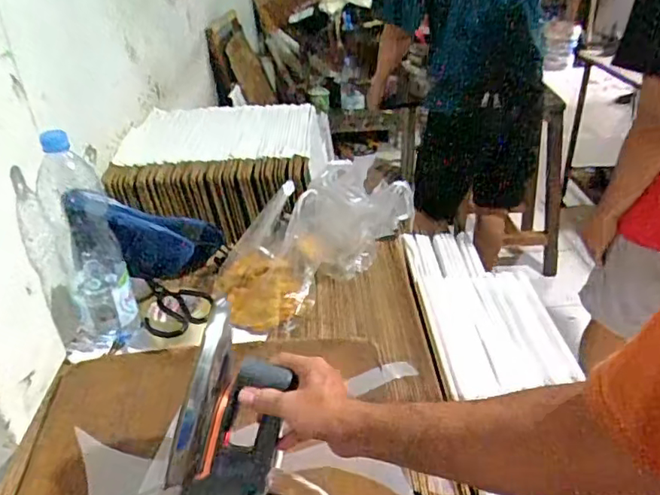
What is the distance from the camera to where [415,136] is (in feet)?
7.890

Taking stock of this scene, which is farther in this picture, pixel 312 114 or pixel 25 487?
pixel 312 114

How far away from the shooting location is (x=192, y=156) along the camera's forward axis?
79.63 inches

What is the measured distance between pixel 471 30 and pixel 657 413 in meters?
1.534

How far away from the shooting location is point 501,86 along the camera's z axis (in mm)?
2092

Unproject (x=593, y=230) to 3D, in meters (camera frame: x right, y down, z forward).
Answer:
(0.652, -0.042, 1.391)

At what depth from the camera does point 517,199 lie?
2763 millimetres

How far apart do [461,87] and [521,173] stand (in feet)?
2.807

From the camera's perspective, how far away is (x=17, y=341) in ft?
2.455

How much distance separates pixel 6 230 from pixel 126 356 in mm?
243

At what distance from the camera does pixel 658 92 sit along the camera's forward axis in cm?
108.5

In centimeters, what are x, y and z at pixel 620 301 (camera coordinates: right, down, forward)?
(71.4, 13.2, 137.9)

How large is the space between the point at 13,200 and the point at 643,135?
1.162m

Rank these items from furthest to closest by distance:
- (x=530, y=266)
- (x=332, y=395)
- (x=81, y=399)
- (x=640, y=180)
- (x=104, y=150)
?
(x=530, y=266)
(x=104, y=150)
(x=640, y=180)
(x=81, y=399)
(x=332, y=395)

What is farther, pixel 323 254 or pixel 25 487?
pixel 323 254

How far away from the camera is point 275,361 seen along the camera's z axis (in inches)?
23.74

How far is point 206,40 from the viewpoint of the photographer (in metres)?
2.696

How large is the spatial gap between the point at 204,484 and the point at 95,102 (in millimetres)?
1270

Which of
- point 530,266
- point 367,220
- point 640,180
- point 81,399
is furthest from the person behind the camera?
point 530,266

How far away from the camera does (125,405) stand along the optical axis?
2.533 feet

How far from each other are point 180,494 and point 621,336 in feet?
3.668

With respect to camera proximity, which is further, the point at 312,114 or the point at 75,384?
the point at 312,114

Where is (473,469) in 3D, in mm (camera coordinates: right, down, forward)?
(116, 178, 453)
